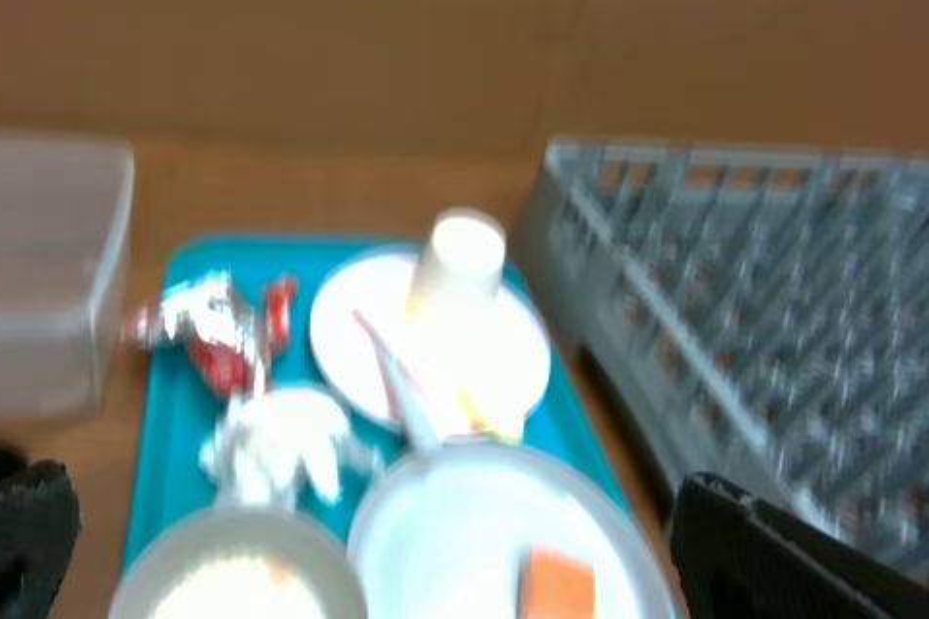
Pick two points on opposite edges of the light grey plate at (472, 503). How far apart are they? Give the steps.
Real size ≈ 17.6 cm
Edge pixels: (352, 531), (637, 531)
Size in pixels = 637 − 352 = 285 px
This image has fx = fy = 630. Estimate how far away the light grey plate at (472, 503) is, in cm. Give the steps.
Depth = focal length × real size ÷ size in pixels = 630 × 17.6 ÷ 285 = 38.9 cm
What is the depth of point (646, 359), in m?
0.438
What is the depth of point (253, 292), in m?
0.516
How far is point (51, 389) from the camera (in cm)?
38.9
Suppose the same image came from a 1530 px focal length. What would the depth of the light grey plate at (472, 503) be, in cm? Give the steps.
Depth = focal length × real size ÷ size in pixels = 1530 × 17.6 ÷ 285 = 94.5 cm
